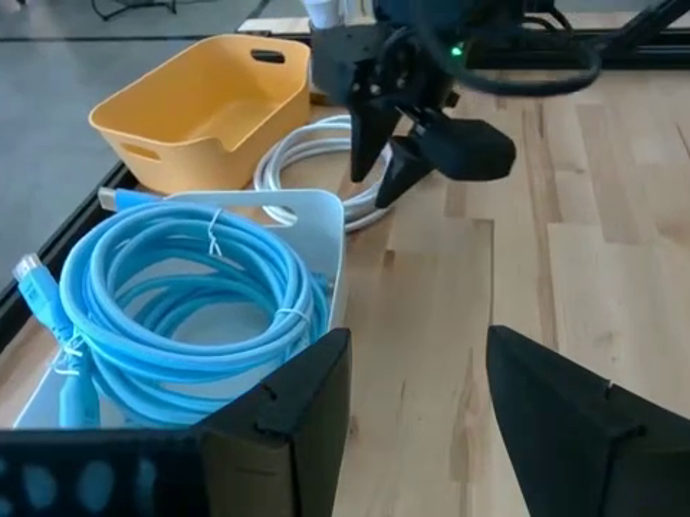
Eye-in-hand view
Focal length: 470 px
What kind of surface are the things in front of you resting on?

They are resting on a light wooden tabletop.

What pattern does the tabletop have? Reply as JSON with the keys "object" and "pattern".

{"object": "tabletop", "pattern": "wood grain in joined strips"}

How much further from the lens than the surface at <128, 335> is the surface at <613, 171>? (in metres) Round it. Number only.

0.21

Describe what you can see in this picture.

A coiled blue cable sits in a pale bin on a wooden table, with a yellow bin and a coiled white cable behind it, another black robot gripper above the white cable, and your own dark gripper fingers in the foreground.

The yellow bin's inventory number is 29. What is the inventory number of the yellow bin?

The yellow bin's inventory number is 29.

